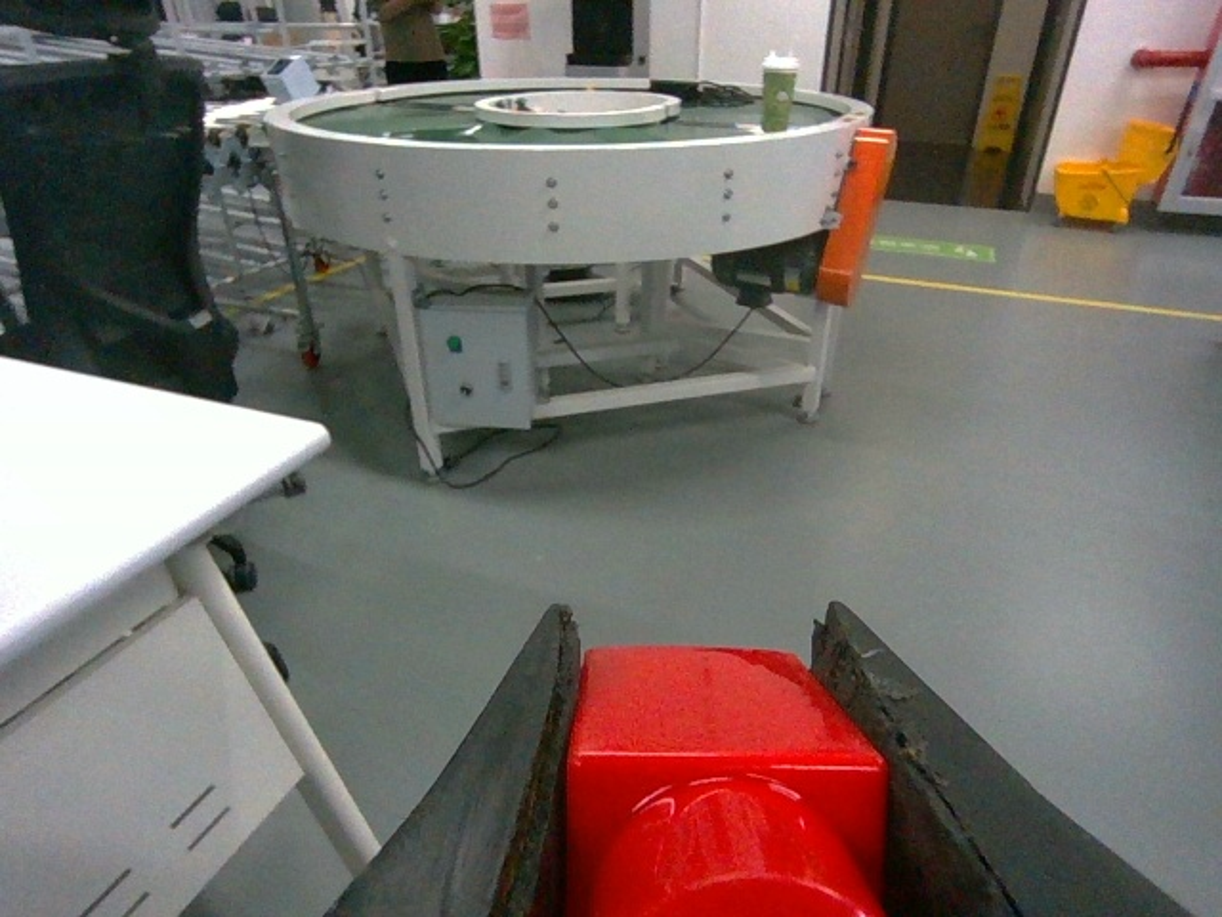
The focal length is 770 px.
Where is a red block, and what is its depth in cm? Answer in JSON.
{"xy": [728, 791], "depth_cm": 7.0}
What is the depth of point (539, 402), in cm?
201.0
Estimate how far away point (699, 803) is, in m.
0.07
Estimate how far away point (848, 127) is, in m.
1.85
